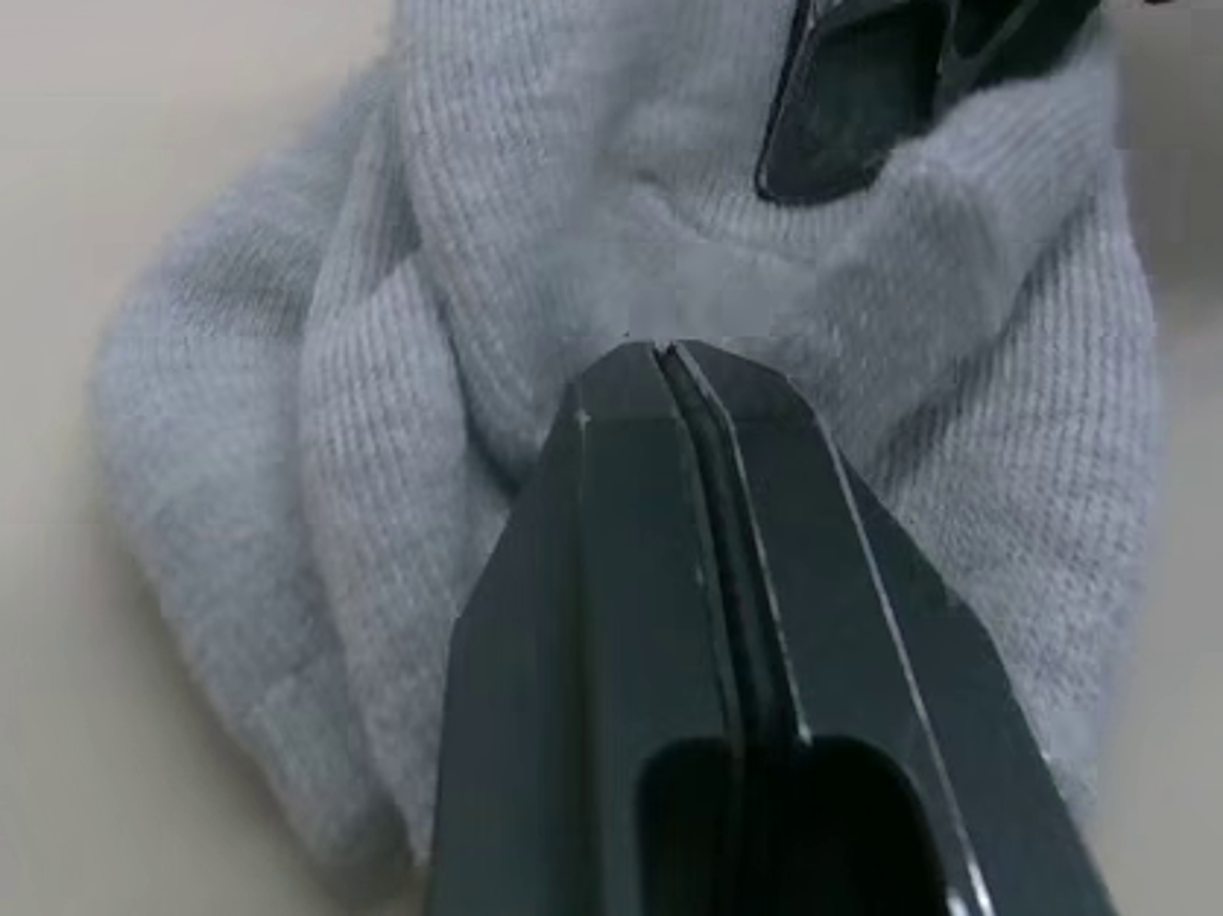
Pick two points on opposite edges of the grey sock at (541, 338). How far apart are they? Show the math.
Physical size ≈ 9.7 cm
Edge pixels: (98, 376), (1145, 287)
Size in pixels = √((1145 − 98)² + (376 − 287)²) = 1051 px
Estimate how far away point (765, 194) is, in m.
0.120
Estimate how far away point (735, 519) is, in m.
0.067
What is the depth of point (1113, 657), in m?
0.090
